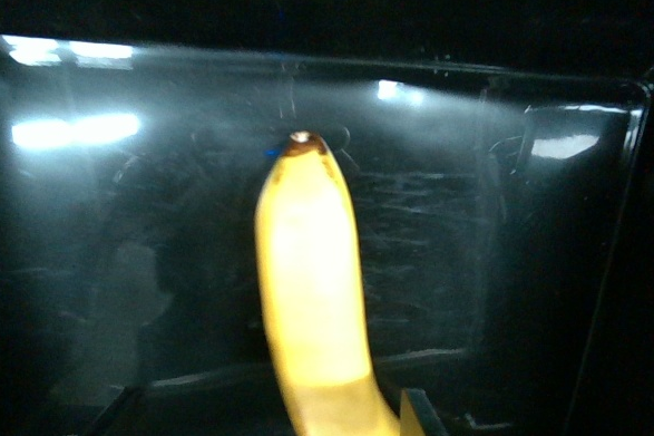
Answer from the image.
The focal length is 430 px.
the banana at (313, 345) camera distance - 150 millimetres
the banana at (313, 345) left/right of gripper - right
